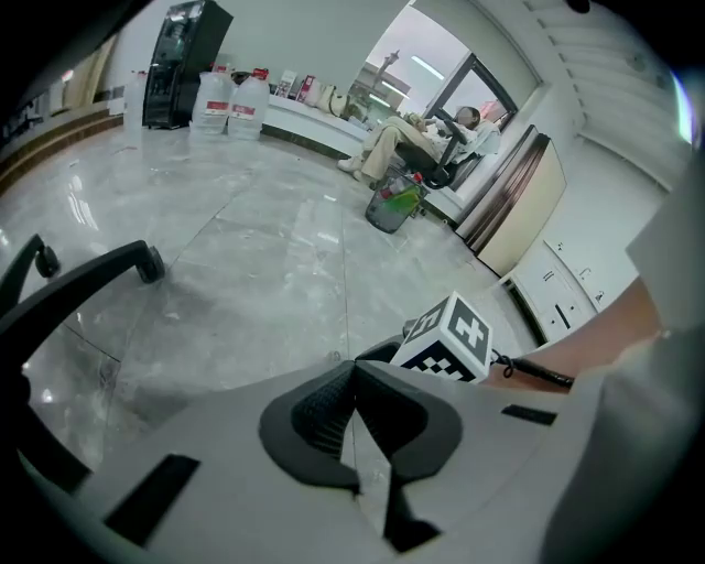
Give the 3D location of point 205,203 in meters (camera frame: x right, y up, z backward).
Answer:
(-0.450, 0.240, -0.385)

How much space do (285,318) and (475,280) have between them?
53.74 inches

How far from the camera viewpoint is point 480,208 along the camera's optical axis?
171.8 cm

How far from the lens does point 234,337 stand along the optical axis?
245 mm

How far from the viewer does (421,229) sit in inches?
46.54

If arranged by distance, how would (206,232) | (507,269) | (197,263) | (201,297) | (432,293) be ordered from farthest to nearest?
(507,269)
(432,293)
(206,232)
(197,263)
(201,297)

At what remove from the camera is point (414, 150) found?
1.036 metres

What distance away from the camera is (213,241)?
0.330m

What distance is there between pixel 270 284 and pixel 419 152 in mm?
1391

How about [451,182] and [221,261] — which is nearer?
[221,261]

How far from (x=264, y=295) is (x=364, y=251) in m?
0.383

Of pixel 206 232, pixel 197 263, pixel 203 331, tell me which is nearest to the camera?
pixel 203 331

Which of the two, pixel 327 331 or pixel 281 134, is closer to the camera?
pixel 327 331

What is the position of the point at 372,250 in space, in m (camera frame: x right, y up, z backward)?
(0.079, 0.118, -0.633)

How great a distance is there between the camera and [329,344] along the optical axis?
324 millimetres

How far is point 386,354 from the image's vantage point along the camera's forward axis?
0.248 m

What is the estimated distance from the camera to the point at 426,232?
1.205 meters

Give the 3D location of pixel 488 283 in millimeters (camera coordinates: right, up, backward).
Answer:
(1296, -24, -1329)

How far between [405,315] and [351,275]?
20.3 cm

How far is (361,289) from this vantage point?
0.469 m

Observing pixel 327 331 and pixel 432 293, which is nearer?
pixel 327 331

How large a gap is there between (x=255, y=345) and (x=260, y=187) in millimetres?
604

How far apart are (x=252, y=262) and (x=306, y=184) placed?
0.603 meters
